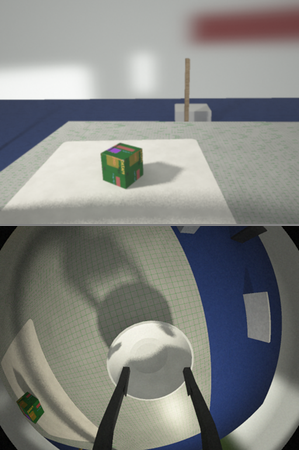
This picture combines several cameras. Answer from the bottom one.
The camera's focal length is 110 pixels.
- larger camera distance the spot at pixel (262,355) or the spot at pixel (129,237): the spot at pixel (262,355)
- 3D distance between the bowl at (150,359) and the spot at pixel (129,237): 23.3 cm
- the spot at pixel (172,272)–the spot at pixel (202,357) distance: 17.0 cm
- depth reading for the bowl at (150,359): 17.9 cm
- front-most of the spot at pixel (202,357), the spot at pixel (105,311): the spot at pixel (105,311)
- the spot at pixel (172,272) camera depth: 15.9 cm
